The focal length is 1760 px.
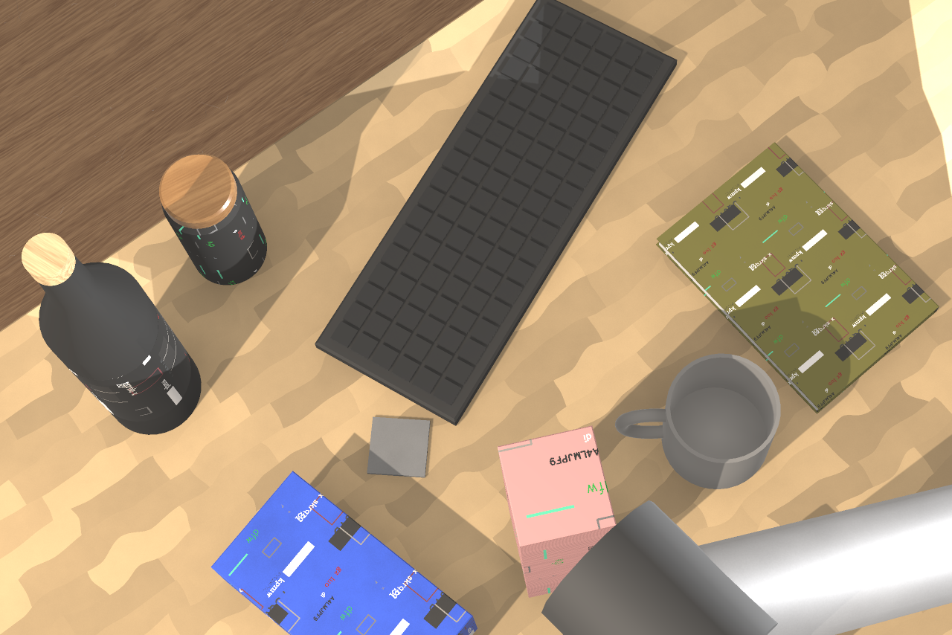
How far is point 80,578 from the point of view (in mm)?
1357

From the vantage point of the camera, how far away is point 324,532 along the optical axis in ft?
4.246

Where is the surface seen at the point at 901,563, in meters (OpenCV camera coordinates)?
(0.186, 0.107, 0.770)

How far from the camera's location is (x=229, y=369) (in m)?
1.404

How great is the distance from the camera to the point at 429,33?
7.466ft

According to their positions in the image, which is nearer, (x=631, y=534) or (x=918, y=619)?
(x=631, y=534)

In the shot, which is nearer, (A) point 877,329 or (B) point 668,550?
(B) point 668,550

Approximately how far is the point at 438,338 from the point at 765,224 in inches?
10.87

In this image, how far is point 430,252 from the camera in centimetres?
140.8

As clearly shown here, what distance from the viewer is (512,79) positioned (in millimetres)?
1456

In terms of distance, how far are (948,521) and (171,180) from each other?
710 mm

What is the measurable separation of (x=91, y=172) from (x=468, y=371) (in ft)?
3.335

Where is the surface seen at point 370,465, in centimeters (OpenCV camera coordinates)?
(-8.2, 11.5, 136.9)

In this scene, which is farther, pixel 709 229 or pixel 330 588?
pixel 709 229

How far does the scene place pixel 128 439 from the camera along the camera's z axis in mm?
1390

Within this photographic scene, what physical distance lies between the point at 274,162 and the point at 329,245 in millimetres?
88

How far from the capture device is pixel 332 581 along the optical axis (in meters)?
1.282

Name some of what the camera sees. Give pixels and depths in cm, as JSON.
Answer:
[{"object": "keyboard", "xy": [496, 208], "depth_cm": 141.7}, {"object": "mug", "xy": [713, 421], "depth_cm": 136.4}]
